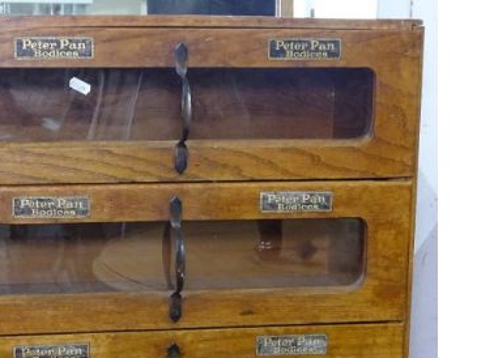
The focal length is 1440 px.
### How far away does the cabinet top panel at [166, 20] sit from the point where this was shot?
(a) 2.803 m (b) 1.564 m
(b)

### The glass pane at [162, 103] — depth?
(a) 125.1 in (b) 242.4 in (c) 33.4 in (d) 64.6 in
(d)

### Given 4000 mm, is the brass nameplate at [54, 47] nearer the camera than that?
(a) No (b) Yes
(b)

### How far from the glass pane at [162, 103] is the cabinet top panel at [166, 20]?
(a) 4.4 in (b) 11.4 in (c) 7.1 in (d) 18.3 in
(a)

